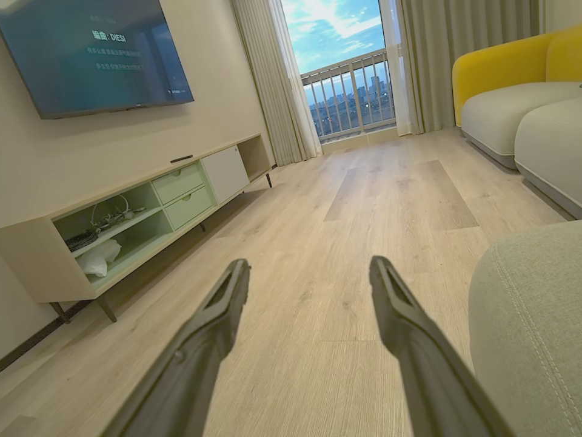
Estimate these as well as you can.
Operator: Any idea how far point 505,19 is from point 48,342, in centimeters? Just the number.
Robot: 433.8
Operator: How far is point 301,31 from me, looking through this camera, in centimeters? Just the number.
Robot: 359.0
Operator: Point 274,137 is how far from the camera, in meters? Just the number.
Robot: 3.839
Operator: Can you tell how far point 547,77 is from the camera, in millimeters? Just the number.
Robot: 2102
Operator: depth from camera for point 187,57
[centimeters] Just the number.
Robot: 254.5
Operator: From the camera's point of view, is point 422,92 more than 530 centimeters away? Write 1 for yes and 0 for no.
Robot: 0
